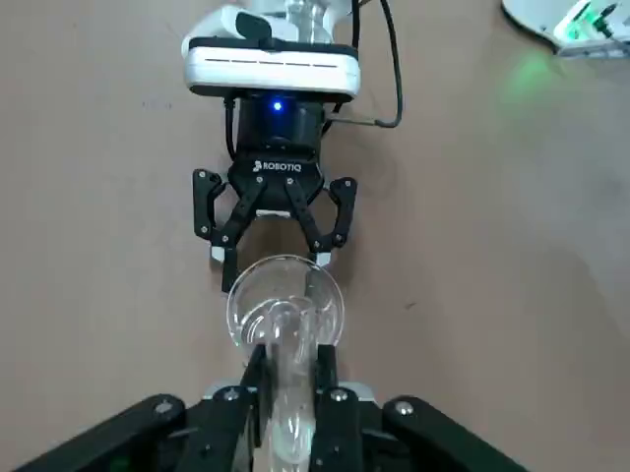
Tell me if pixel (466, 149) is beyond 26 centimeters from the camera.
Yes
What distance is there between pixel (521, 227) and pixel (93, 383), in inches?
17.6 inches
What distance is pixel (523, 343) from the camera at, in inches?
14.5 inches
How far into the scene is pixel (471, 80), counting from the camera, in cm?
53.0 centimeters
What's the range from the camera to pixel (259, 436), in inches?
4.8 inches
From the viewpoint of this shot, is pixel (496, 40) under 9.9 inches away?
No
